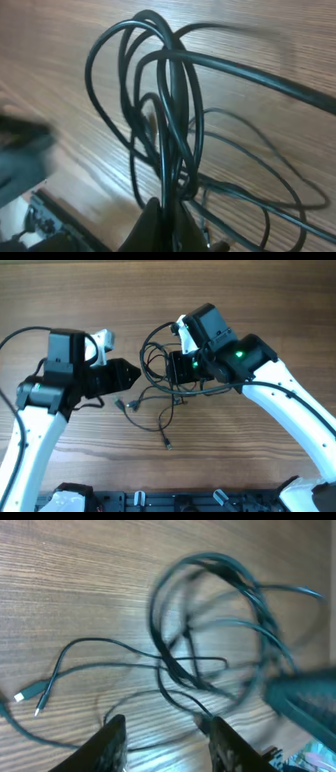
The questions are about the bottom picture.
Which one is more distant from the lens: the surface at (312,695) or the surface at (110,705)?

The surface at (110,705)

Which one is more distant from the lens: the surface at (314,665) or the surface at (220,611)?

The surface at (314,665)

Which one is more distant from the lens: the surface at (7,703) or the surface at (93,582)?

The surface at (93,582)

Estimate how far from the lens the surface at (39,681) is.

25.0 centimeters

